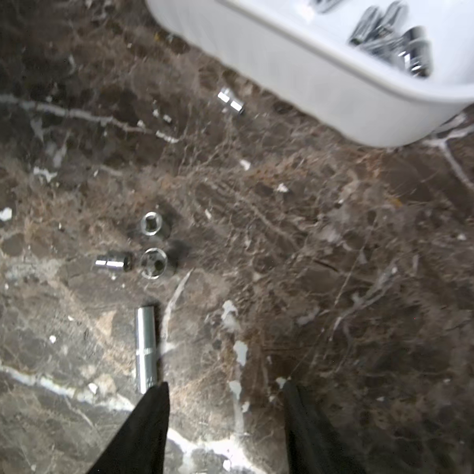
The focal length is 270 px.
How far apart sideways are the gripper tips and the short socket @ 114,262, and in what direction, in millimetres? Left by 68 millimetres.
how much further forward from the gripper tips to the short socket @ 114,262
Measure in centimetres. About 7.8 centimetres.
